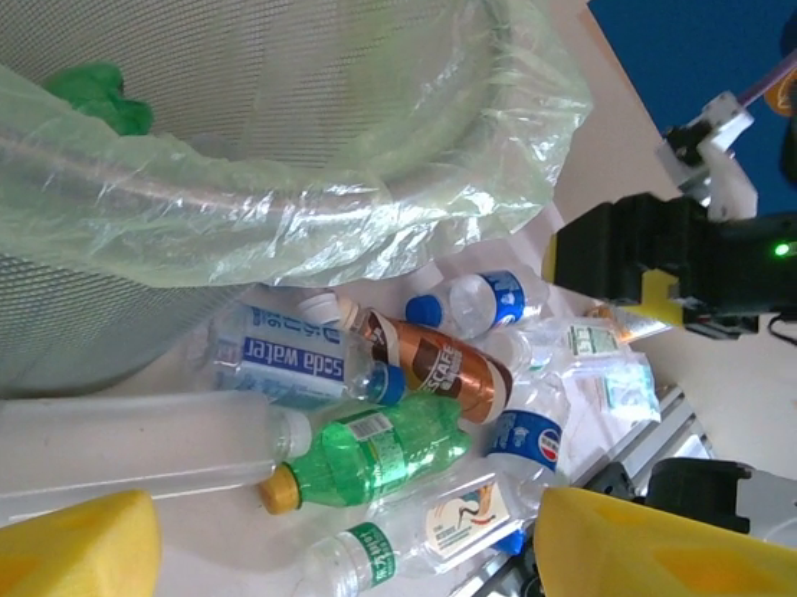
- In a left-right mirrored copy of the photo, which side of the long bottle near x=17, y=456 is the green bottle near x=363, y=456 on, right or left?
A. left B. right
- A
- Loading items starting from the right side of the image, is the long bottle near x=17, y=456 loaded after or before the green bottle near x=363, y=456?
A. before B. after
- B
